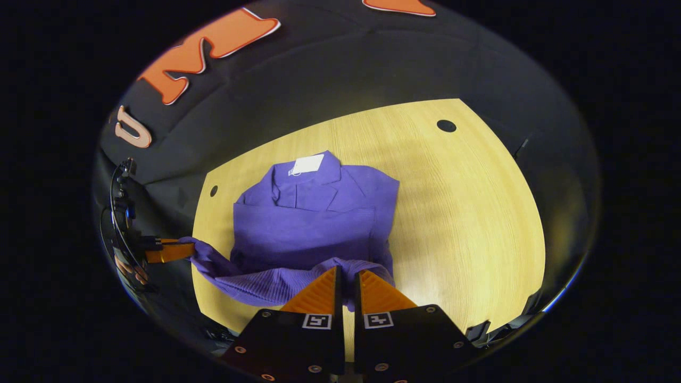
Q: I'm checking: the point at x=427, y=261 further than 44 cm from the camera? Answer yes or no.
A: no
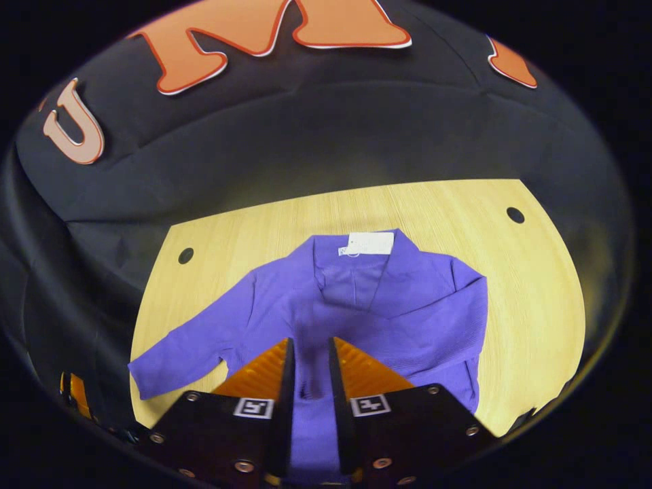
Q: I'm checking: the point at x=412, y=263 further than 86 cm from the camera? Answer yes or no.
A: no
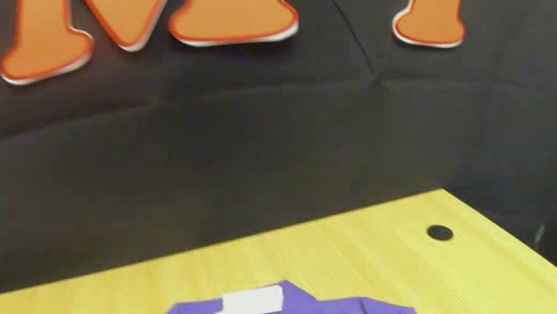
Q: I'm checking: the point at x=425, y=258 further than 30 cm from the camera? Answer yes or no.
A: yes
